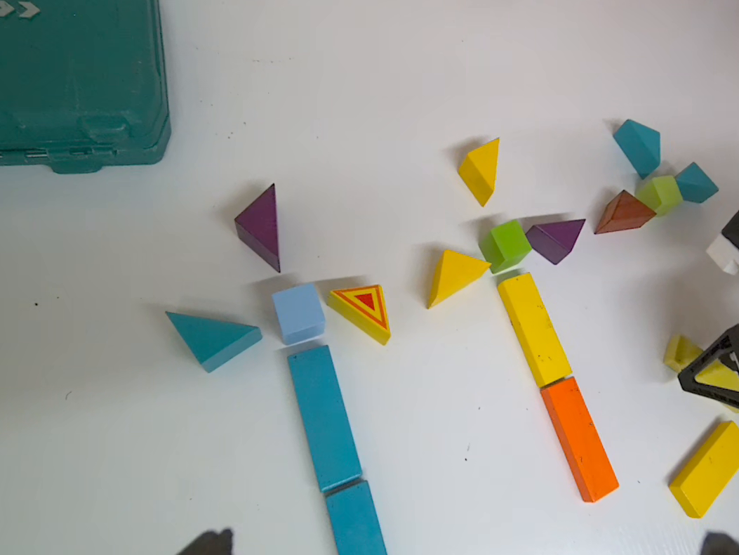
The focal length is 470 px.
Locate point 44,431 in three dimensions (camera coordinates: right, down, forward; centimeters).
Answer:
(-19.1, 8.8, 33.2)

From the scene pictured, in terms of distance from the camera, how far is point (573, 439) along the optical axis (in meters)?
0.35

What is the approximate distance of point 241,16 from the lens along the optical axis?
466 millimetres

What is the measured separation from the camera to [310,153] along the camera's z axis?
425 millimetres

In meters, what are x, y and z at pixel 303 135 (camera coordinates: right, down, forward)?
(-0.051, -0.114, 0.429)

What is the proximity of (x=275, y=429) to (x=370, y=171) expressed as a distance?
21.4 centimetres

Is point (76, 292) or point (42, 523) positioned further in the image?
point (76, 292)

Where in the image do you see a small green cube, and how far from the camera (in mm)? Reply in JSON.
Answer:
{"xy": [660, 193], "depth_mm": 430}

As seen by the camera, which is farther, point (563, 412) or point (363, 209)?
point (363, 209)

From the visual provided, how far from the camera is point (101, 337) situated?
1.163 ft

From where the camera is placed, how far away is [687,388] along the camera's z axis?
36.4 cm

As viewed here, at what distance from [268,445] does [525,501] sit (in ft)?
0.63

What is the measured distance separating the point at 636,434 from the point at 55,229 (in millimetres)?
470

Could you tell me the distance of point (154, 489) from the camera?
32.5cm

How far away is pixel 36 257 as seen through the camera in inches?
14.52

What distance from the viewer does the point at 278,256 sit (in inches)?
14.48

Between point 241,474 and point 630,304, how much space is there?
1.169ft

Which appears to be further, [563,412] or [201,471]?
[563,412]

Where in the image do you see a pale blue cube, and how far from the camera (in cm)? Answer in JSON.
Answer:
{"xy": [299, 312], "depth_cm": 34.4}
